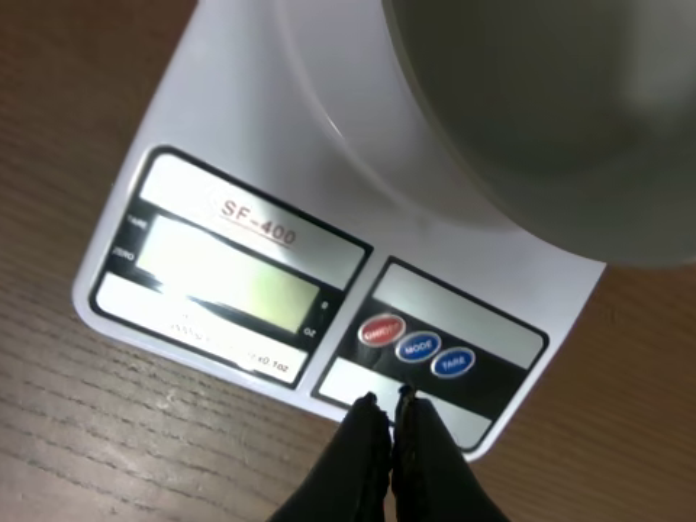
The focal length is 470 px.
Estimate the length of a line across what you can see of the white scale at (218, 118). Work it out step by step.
Actual span ≈ 15.1 cm
Opposite edges: (140, 126), (581, 307)
Apparent span = √((581 − 140)² + (307 − 126)²) = 477 px
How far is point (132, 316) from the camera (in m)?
0.140
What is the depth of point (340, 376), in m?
0.159
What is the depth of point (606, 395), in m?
0.205
